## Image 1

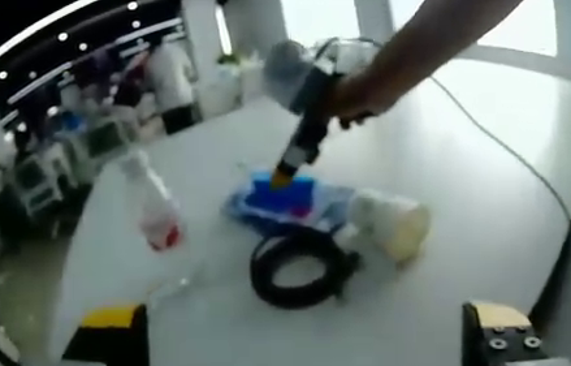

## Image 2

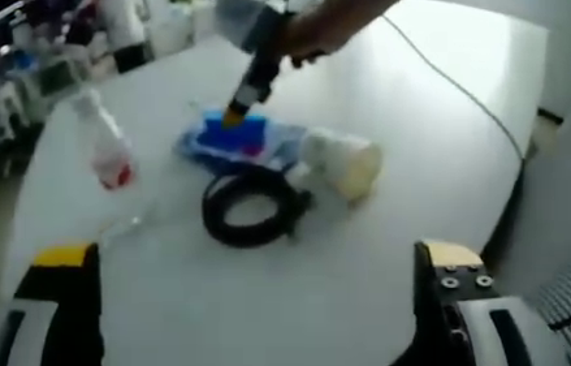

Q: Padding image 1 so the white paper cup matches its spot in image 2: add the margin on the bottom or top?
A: Bottom.
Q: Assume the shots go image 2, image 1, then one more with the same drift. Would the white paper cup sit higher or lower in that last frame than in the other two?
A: Lower.
